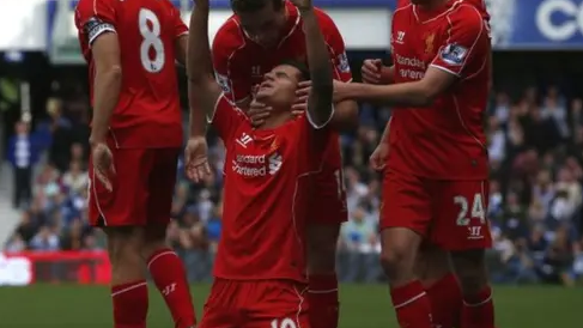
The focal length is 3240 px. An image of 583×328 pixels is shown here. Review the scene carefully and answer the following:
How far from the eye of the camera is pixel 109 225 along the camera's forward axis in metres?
17.4

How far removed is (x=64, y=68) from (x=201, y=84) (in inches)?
1731

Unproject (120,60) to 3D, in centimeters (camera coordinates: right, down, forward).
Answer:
(-92, -56, 1738)

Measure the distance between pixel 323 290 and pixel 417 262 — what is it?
1058mm

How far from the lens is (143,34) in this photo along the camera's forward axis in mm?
17697

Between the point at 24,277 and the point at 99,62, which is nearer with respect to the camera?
the point at 99,62

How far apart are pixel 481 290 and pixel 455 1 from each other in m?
1.63

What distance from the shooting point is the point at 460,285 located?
697 inches

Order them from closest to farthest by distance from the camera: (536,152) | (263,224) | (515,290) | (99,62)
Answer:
1. (263,224)
2. (99,62)
3. (515,290)
4. (536,152)

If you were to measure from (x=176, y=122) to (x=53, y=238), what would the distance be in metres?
30.2

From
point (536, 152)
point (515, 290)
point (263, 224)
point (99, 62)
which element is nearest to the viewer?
point (263, 224)

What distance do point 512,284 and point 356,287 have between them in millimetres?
4600

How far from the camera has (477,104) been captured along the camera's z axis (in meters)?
17.3

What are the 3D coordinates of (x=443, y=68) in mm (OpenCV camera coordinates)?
(771, -483, 16429)

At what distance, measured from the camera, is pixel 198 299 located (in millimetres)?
34806

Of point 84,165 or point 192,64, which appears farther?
point 84,165

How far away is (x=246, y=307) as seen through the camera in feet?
46.1

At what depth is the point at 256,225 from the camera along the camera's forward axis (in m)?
14.3

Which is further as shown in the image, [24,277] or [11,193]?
[11,193]

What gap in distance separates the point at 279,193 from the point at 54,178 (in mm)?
36946

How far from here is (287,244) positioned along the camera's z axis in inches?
562

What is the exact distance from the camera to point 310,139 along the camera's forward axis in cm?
1456

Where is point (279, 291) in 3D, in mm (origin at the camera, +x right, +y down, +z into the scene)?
(-52, 556, 14109)
